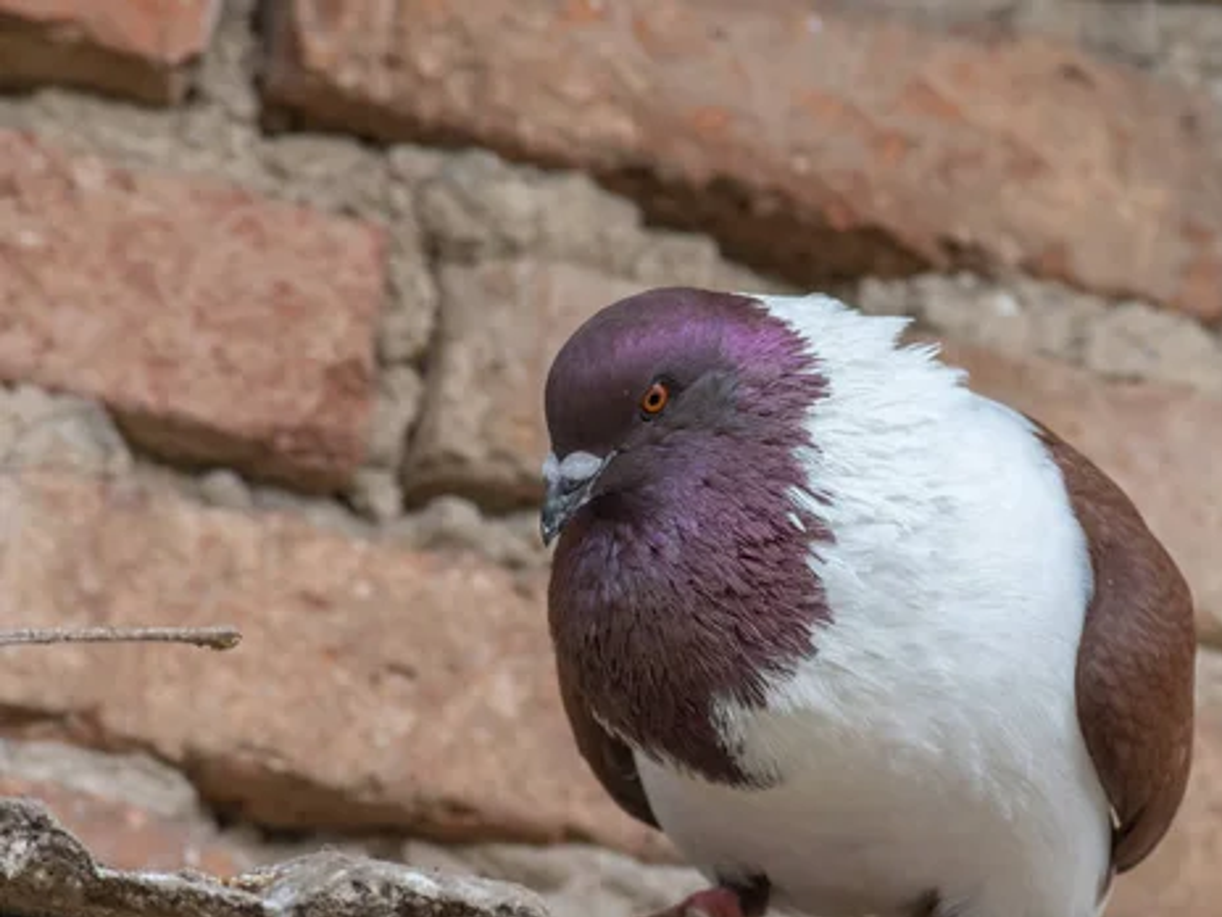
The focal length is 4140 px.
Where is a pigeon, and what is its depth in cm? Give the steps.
Pixel: (857, 631)
Edge pixels: (572, 335), (1104, 910)
Size in pixels = √((1104 − 572)² + (910 − 335)²) = 783 px
Real size ≈ 19.0 cm
Depth = focal length × real size / size in pixels = 4140 × 19.0 / 783 = 100.5 cm
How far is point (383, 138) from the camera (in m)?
1.131
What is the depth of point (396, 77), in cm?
112.3
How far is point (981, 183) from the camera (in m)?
1.182
